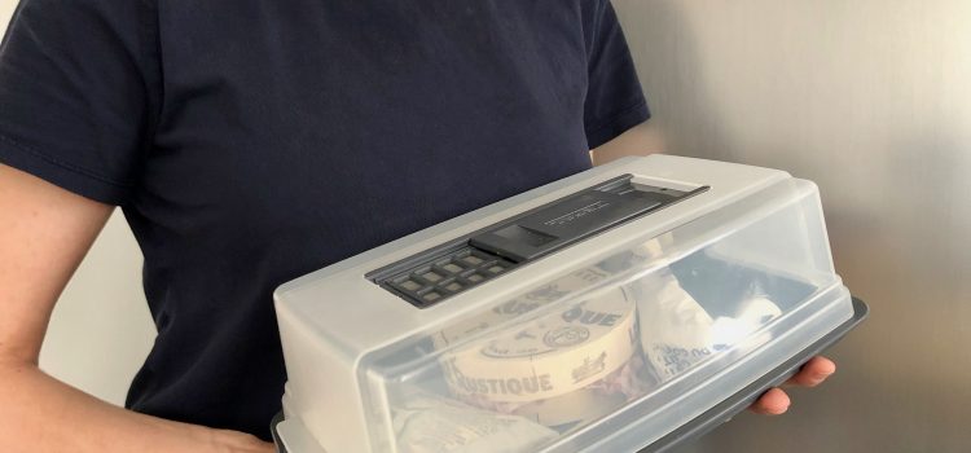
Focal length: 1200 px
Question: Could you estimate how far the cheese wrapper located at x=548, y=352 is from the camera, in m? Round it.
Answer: 0.67 meters.

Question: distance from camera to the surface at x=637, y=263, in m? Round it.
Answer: 0.71 meters.

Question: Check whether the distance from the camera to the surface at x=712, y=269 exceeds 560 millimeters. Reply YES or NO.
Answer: YES.

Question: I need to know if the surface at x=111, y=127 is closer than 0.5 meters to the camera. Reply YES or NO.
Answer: NO.

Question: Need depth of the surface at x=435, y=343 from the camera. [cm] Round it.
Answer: 64 centimeters.

